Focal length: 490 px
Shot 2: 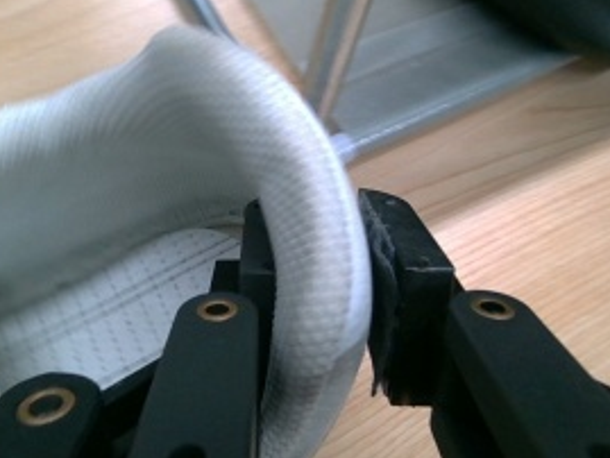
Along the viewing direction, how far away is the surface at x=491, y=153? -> 20.0 centimeters.
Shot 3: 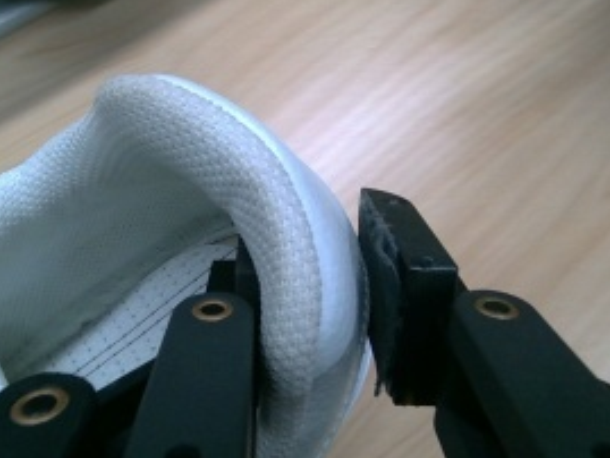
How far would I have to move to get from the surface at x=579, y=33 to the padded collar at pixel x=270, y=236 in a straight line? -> 26.2 centimeters.
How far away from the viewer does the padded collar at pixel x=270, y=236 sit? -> 7.8 centimeters.
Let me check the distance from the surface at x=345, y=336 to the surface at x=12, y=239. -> 7.6 centimeters.
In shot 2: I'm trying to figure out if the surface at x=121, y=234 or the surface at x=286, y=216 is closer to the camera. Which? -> The surface at x=286, y=216.
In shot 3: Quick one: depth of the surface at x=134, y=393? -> 6.7 centimeters.
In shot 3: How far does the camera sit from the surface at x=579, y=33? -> 26.6 centimeters.
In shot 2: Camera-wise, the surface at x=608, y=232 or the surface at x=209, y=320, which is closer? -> The surface at x=209, y=320.
